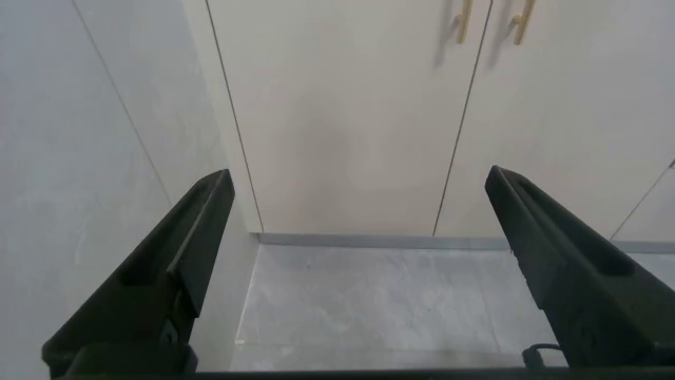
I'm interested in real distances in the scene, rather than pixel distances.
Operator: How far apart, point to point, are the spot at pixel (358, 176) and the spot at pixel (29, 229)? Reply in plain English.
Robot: Measured in 3D, the distance from the spot at pixel (358, 176) to the spot at pixel (29, 229) is 19.9in.
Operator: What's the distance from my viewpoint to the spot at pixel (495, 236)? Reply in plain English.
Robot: The image puts the spot at pixel (495, 236) at a depth of 31.6in.
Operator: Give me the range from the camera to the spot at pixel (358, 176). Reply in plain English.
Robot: Along the camera's viewing axis, the spot at pixel (358, 176) is 26.7in out.
